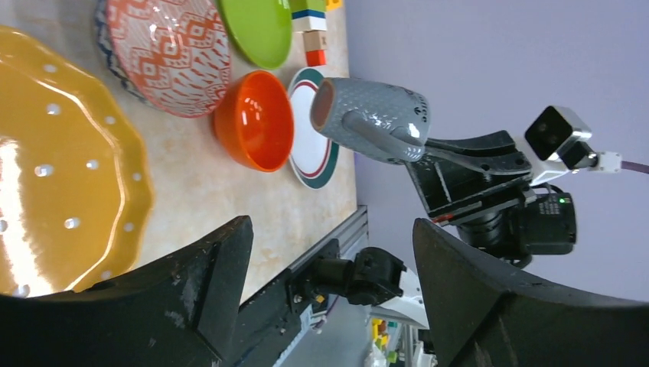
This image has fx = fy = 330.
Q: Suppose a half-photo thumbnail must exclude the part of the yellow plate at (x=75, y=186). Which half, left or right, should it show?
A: right
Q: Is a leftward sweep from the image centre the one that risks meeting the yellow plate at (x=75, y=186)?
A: yes
